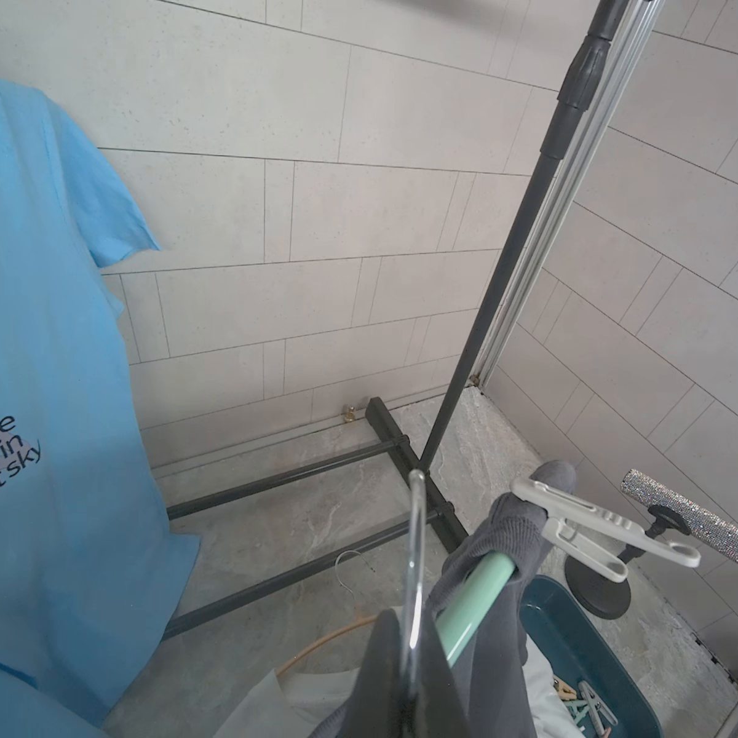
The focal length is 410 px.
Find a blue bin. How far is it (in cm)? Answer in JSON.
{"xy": [558, 626], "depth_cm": 64.1}
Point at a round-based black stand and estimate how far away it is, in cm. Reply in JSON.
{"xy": [603, 595], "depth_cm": 69.1}
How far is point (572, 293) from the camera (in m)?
0.823
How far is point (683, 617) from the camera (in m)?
0.765
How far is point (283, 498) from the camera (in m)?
0.686
